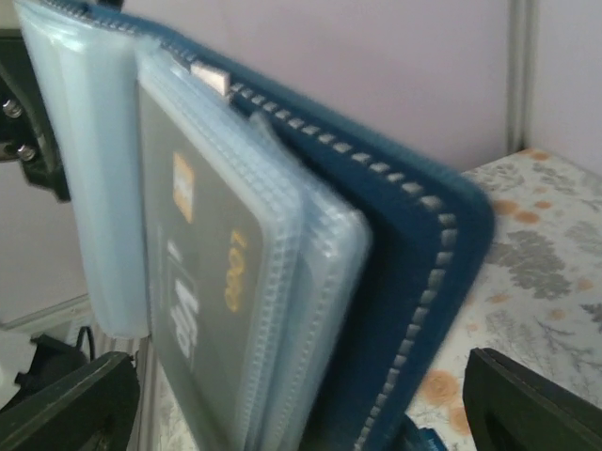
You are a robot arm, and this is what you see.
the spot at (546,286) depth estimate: 49.0 cm
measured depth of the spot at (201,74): 6.6 cm
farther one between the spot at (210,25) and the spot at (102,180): the spot at (210,25)
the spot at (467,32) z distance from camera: 63.6 cm
